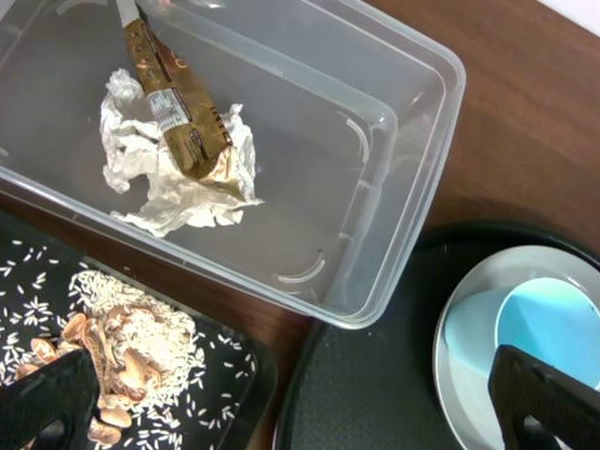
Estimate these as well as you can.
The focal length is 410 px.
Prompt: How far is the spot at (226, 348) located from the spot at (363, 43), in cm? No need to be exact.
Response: 24 cm

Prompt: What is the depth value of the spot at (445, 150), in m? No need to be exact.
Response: 0.24 m

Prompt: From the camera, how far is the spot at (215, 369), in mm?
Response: 292 mm

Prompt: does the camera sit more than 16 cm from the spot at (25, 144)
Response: yes

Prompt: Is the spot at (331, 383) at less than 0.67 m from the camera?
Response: yes

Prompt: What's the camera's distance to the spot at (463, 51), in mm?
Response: 392 mm

